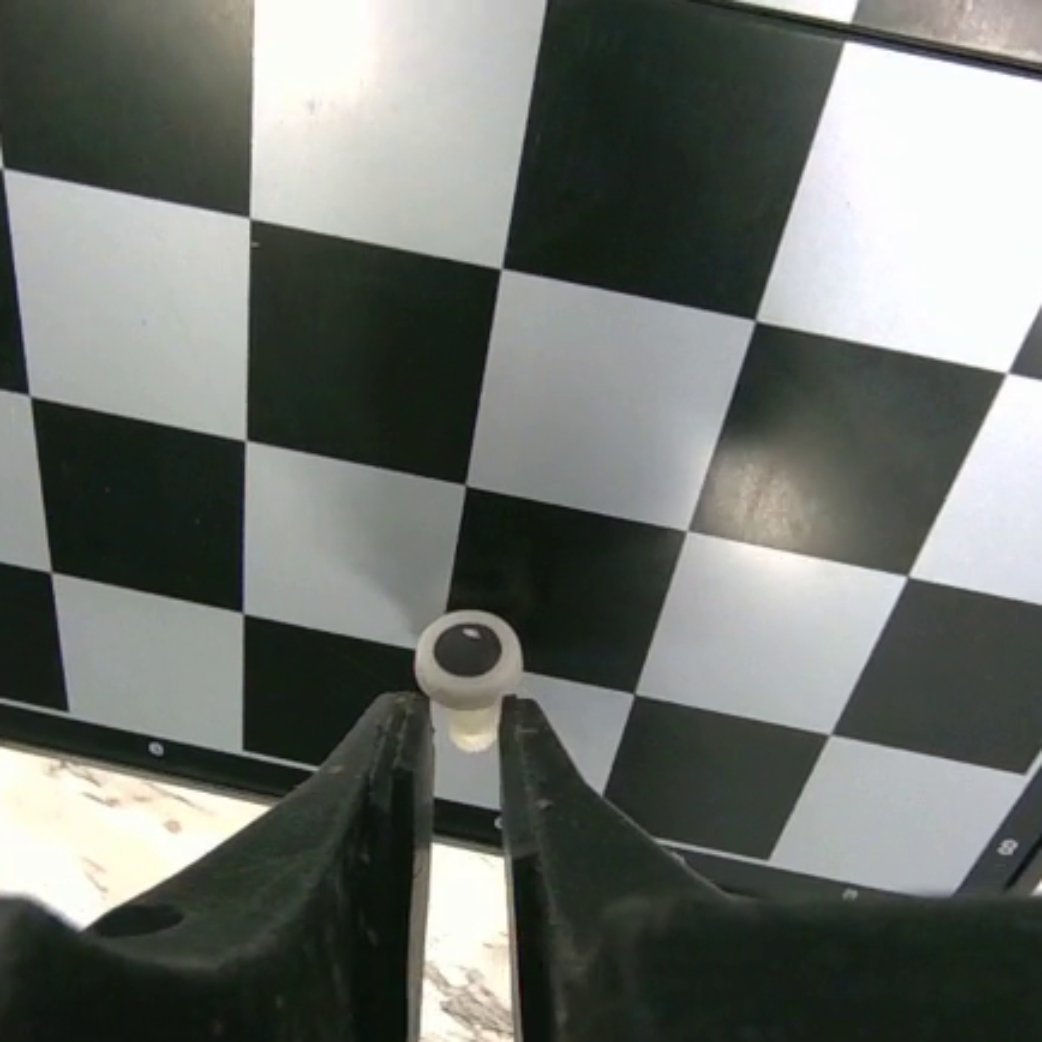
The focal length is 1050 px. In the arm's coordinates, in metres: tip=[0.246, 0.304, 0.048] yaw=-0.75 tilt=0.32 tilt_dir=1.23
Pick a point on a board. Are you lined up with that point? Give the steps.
Board: at (94, 346)
Spot straight below the gripper: (477, 661)
Offset right in the picture ≈ -0.052 m
Offset up in the picture ≈ 0.047 m
Picture right, in the arm's axes = (cos(yaw), sin(yaw)) = (cos(-0.75), sin(-0.75)) = (0.732, -0.682)
Picture up, in the arm's axes = (-sin(yaw), cos(yaw)) = (0.682, 0.732)
Move = offset right · picture right + offset up · picture up = -0.052 · (0.732, -0.682) + 0.047 · (0.682, 0.732) = (-0.006, 0.070) m
Goal = tip + move = (0.246, 0.304) + (-0.006, 0.070) = (0.240, 0.374) m
Distance to move = √((-0.006)² + 0.070²) = 0.070 m
Lined up (within 0.02 m)? 0.070 ≥ 0.02, so no
